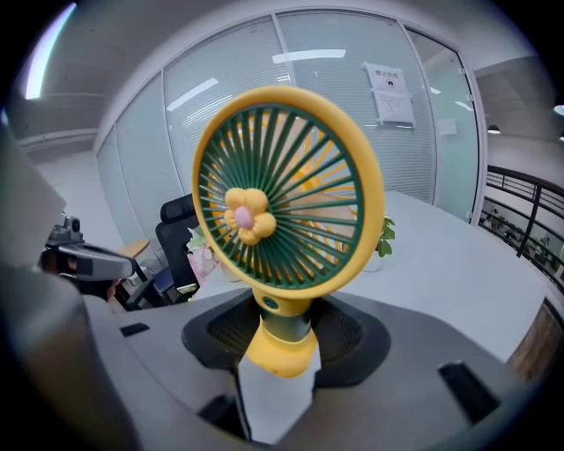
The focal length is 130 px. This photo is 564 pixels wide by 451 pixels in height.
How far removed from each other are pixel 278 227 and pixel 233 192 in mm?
27

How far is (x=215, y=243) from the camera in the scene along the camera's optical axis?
77 mm

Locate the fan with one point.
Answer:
(286, 194)

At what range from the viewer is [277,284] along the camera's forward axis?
6.5cm

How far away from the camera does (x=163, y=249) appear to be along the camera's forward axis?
2.508 feet

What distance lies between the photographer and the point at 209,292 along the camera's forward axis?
0.315 meters

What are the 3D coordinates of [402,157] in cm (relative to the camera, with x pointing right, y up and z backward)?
(84.7, 48.4, -71.5)

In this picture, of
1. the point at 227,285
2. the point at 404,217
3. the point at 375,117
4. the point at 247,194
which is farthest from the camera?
the point at 375,117

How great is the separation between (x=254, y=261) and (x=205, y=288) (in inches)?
14.83

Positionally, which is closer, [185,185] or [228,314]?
[228,314]

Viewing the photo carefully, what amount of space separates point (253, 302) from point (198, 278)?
33.51 inches

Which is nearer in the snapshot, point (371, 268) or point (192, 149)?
point (371, 268)

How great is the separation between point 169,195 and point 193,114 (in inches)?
29.95

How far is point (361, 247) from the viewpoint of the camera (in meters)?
0.043

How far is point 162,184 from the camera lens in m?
0.985

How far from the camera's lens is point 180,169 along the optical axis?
0.925 meters

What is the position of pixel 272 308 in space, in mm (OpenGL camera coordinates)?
(-8, -57, -82)

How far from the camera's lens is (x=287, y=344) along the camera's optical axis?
9.5 cm
